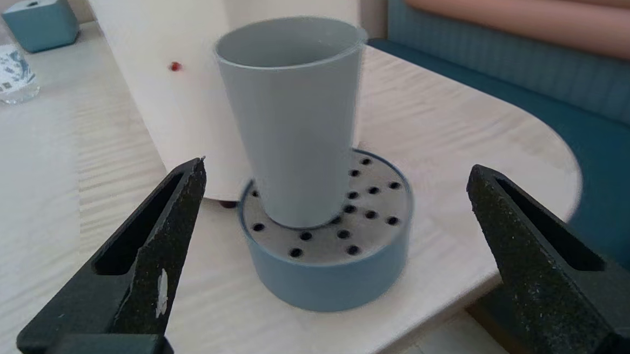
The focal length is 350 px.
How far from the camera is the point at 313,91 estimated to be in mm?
163

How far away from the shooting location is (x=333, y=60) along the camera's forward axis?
0.158 m

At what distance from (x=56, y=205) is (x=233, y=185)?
200 millimetres

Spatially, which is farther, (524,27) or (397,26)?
(397,26)

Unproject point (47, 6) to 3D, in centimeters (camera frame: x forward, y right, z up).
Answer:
(75.6, -58.5, 37.2)

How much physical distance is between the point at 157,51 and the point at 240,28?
0.226ft

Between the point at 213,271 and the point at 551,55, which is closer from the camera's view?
the point at 213,271

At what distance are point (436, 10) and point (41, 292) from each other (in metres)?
1.255

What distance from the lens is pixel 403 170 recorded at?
0.343 meters

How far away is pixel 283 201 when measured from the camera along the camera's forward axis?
0.216 m

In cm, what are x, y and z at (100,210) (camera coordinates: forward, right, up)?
(33.1, -20.7, -3.2)

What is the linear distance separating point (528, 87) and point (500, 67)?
10.3cm

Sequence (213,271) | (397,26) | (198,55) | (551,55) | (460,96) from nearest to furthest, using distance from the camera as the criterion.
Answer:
(198,55)
(213,271)
(460,96)
(551,55)
(397,26)

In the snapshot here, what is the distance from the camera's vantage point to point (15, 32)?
0.764m

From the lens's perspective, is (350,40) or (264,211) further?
(264,211)

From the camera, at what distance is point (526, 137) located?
364mm

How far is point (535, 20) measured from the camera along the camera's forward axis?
911mm

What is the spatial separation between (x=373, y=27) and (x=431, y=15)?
27.9 cm

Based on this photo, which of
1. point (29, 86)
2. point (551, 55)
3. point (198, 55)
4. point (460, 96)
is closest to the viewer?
point (198, 55)

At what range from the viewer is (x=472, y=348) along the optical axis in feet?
2.908

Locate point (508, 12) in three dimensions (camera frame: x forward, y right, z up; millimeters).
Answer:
(965, 514, 440)

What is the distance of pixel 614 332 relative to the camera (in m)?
0.068

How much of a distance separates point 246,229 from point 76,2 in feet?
3.413
